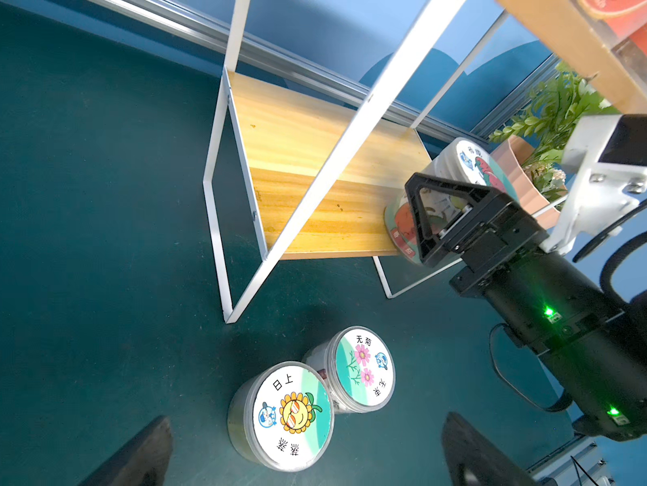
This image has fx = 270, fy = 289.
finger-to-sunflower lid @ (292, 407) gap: 158 millimetres
